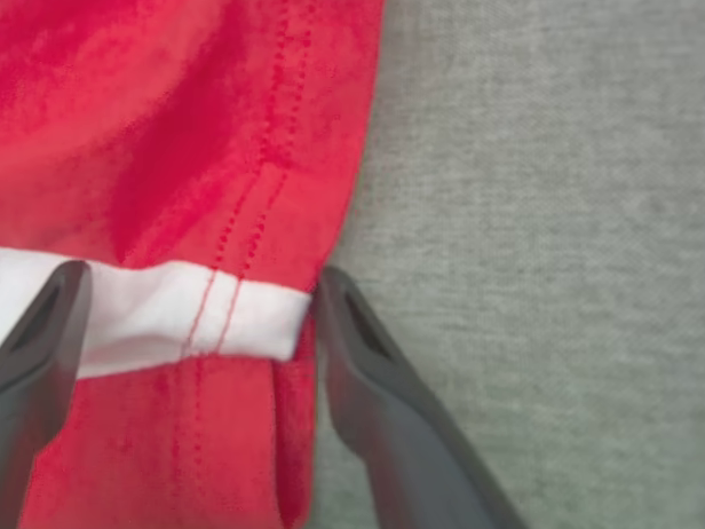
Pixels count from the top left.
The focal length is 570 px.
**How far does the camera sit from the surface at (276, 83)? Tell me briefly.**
109 mm, roughly.

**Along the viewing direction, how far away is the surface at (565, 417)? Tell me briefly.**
The camera is 97 mm from the surface at (565, 417).

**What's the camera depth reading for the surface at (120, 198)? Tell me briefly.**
Maybe 99 mm.

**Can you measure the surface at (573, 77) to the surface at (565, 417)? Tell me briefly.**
About 62 mm.

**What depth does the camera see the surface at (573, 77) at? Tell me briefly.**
About 116 mm.

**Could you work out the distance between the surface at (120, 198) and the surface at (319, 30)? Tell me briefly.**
I'd say 50 mm.

